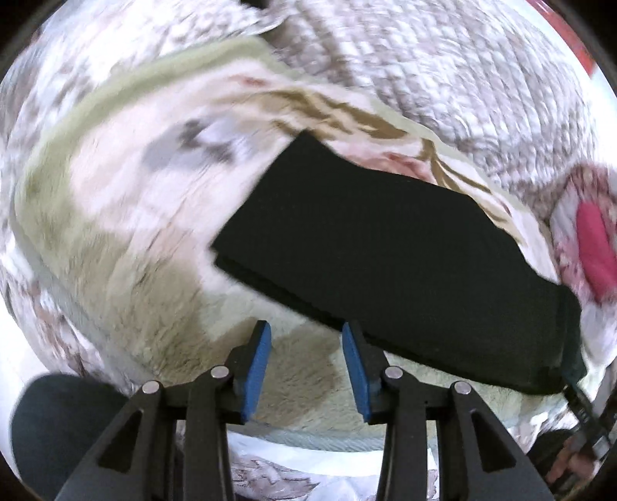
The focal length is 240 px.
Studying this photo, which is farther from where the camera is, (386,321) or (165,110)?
(165,110)

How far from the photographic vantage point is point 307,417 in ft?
0.336

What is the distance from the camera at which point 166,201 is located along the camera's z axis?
0.119 m

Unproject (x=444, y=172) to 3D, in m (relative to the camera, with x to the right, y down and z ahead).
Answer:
(0.221, -0.147, 0.308)

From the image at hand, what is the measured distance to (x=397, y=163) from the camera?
0.250 metres

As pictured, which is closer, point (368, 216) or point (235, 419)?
point (235, 419)

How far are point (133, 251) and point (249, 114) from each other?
15.4 centimetres

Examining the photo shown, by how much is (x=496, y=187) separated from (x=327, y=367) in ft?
1.726

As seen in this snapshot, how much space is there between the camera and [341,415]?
0.107 metres

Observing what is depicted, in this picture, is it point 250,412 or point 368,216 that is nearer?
point 250,412

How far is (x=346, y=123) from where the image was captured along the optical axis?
257 millimetres

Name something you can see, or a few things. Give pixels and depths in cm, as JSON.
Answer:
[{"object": "blanket", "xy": [135, 216], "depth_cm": 11.3}, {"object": "pants", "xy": [386, 247], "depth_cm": 15.7}]

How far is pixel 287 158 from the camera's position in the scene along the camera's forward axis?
17.1 centimetres

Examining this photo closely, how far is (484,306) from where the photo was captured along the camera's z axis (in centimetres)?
15.7

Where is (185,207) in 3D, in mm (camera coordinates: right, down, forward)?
(-68, -32, 120)

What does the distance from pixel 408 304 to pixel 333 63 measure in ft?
1.480

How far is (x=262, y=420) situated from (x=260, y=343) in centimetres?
4.3

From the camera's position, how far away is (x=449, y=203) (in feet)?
0.652
